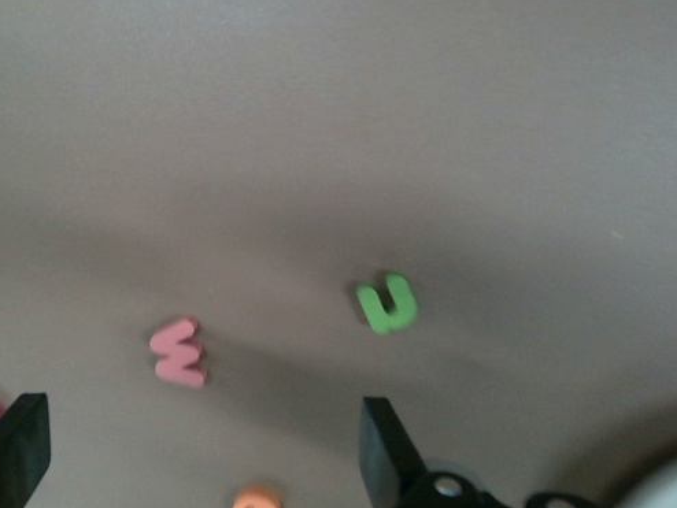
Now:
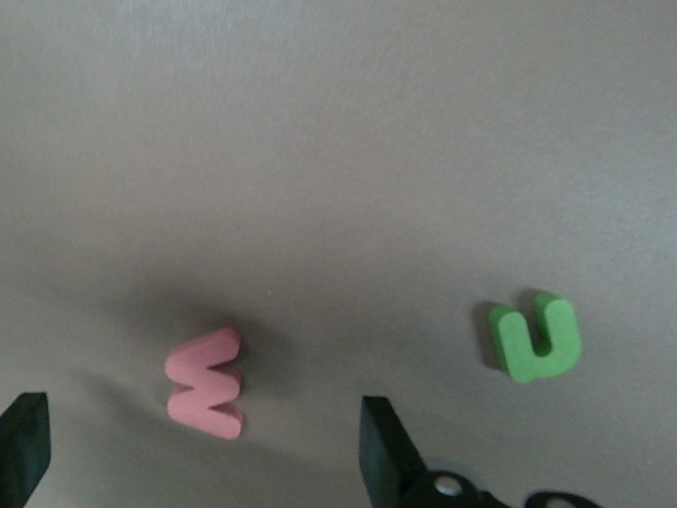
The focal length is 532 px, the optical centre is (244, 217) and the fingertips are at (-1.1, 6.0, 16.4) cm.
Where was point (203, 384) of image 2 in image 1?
[175, 353]
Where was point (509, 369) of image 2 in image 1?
[370, 324]
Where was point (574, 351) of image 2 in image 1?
[412, 309]
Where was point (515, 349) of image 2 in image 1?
[373, 312]
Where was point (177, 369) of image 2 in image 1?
[157, 344]
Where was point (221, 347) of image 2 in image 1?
[183, 328]
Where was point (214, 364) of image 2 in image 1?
[180, 340]
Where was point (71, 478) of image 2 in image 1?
[103, 422]
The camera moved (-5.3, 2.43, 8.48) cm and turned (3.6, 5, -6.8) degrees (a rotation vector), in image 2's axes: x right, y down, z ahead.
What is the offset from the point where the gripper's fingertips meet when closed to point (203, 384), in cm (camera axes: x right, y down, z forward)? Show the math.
In image 1: (175, 353)
Lens distortion: small
Without the rotation = (175, 353) rotated by (-3.6, -5, 6.8) degrees = (107, 379)
Disparity in x = 107 - 203 = -96 px
Pixels from centre = 107 - 244 = -137 px
Depth = (focal length * move right - pixels from centre * move ahead) / disparity = (532 * (-5.3) - (-137) * 8.48) / (-96) = (-2819.6 - (-1161.76)) / (-96) = -1657.84 / (-96) = 17.3 cm
Right of the camera = (x - centre x) * depth / focal length = (203 - 244) * 17.3 / 532 = -1.3 cm
Down from the camera = (y - centre y) * depth / focal length = (384 - 217) * 17.3 / 532 = 5.4 cm
From the fingertips = (right, down, depth) - fingertips = (-1.3, 5.4, 17.3) - (-1.1, 6.0, 16.4) = (-0.2, -0.6, 0.9) cm
Would closing now pinch that exact spot? maybe
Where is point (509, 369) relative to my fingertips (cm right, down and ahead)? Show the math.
In image 1: (370, 324)
Lens distortion: small
Without the rotation = (370, 324) rotated by (-3.6, -5, 6.8) degrees = (308, 369)
Disparity in x = 308 - 509 = -201 px
Pixels from centre = 308 - 244 = 64 px
Depth = (focal length * move right - pixels from centre * move ahead) / disparity = (532 * (-5.3) - 64 * 8.48) / (-201) = (-2819.6 - 542.72) / (-201) = -3362.32 / (-201) = 16.7 cm
Right of the camera = (x - centre x) * depth / focal length = (509 - 244) * 16.7 / 532 = 8.3 cm
Down from the camera = (y - centre y) * depth / focal length = (369 - 217) * 16.7 / 532 = 4.8 cm
From the fingertips = (right, down, depth) - fingertips = (8.3, 4.8, 16.7) - (-1.1, 6.0, 16.4) = (9.4, -1.2, 0.3) cm
Would closing now pinch that exact spot? no
